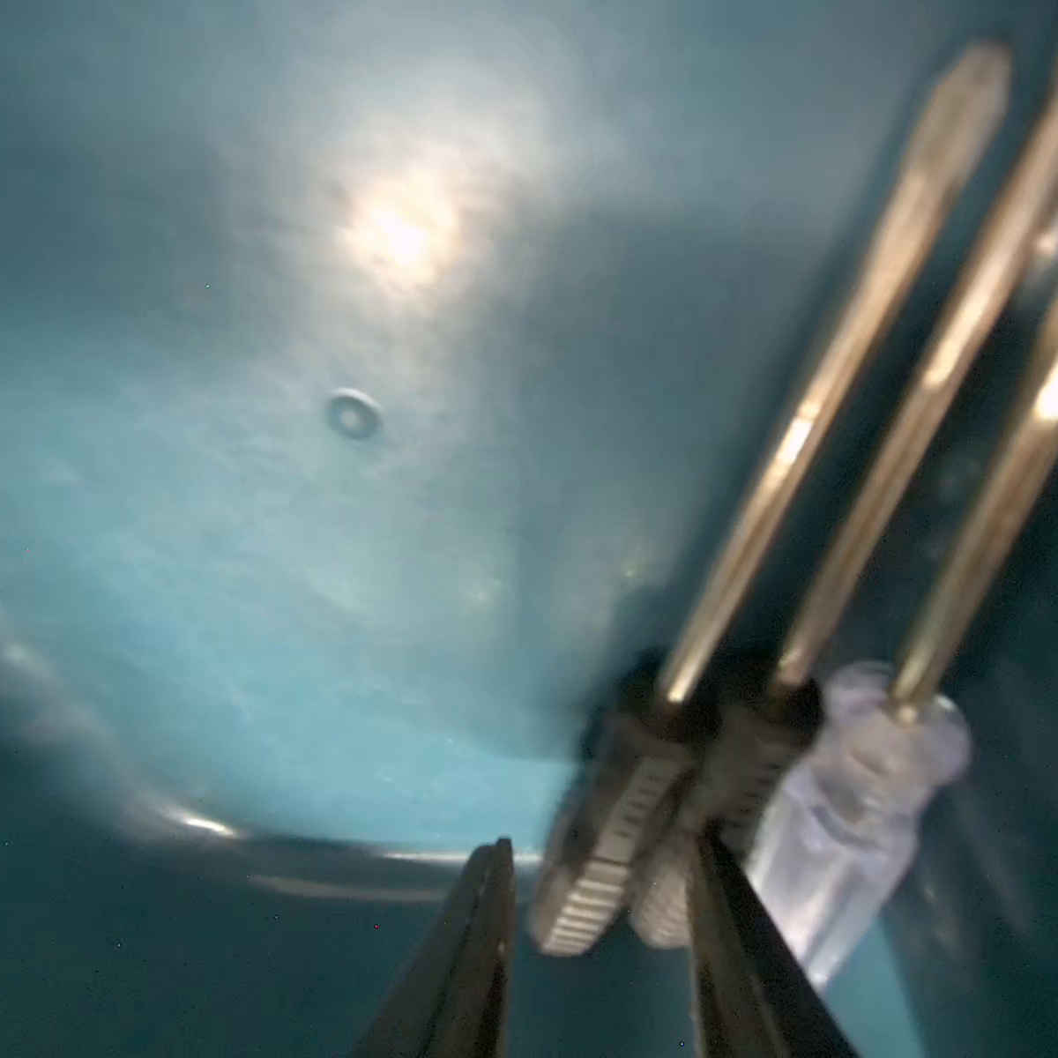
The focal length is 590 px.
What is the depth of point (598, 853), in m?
0.105
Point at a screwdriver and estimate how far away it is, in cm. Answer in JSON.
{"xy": [613, 780], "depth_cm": 9.8}
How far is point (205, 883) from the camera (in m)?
0.124
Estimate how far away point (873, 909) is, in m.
0.099
